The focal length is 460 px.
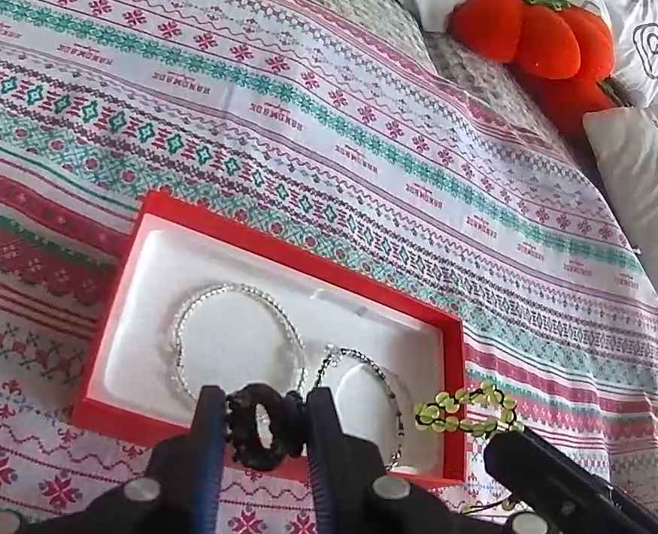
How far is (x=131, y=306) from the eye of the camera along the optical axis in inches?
6.54

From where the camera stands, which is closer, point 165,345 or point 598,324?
point 165,345

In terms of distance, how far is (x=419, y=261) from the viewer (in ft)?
1.121

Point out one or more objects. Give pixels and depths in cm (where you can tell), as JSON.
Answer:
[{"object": "silver bracelet", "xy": [235, 296]}, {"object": "black bracelet", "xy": [265, 427]}, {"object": "red box", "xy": [134, 273], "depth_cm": 17.0}, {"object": "dark beaded bracelet", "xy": [389, 386]}, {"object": "green beaded bracelet", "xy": [468, 412]}]

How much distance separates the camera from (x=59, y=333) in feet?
0.587

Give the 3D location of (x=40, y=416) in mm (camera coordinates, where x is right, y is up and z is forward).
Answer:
(-117, -61, 156)

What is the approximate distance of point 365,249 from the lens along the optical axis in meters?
0.302

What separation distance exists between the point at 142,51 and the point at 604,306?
495mm

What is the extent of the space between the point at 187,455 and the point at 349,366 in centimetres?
13.9

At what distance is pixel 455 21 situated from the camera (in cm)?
68.0

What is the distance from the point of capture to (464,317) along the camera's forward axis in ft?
1.089

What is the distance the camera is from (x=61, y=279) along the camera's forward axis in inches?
7.43

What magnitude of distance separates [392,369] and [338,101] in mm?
218

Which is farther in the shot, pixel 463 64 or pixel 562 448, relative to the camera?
pixel 463 64

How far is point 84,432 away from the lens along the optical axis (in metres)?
0.166

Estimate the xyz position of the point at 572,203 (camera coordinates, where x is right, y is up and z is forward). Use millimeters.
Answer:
(268, 71, 453)

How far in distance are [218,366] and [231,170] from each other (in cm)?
12.1

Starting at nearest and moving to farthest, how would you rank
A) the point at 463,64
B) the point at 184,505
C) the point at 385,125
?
1. the point at 184,505
2. the point at 385,125
3. the point at 463,64
